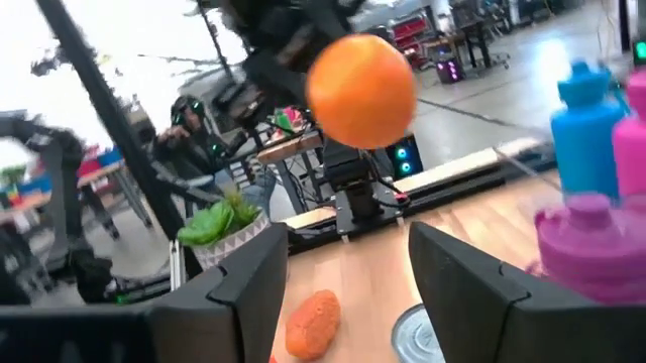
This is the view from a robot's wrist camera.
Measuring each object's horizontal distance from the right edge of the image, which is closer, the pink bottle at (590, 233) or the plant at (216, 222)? the pink bottle
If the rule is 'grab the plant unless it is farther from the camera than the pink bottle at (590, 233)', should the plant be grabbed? no
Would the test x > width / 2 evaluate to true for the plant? no
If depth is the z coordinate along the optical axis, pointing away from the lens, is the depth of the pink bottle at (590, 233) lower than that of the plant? yes
